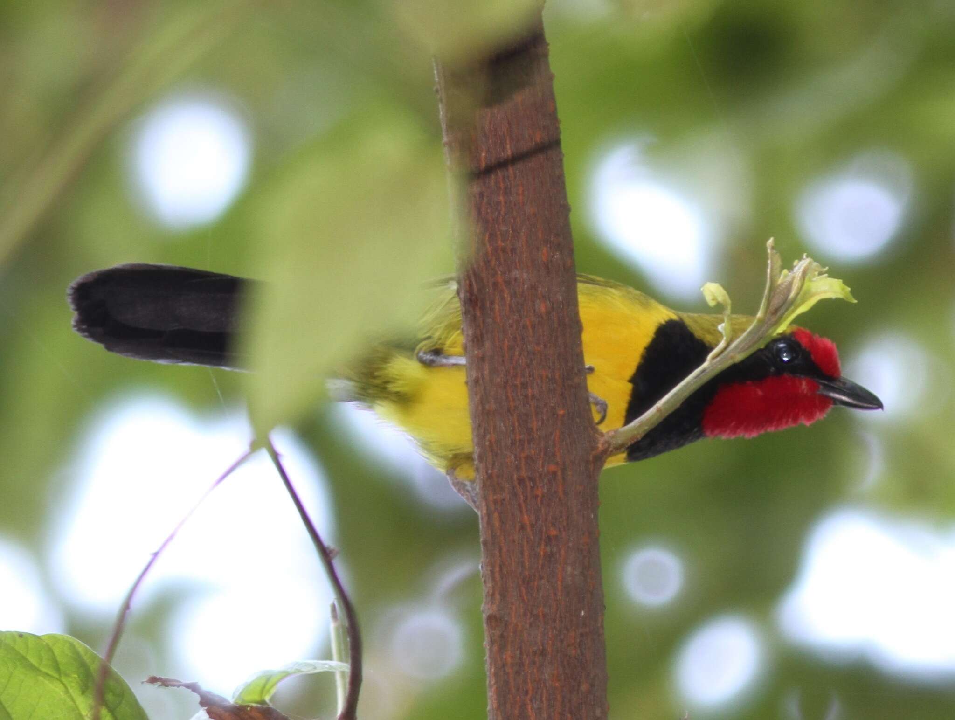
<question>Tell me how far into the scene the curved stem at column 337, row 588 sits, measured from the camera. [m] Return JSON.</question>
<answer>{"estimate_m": 0.340}</answer>
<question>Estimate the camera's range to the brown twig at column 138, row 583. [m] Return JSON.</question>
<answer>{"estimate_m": 0.311}</answer>
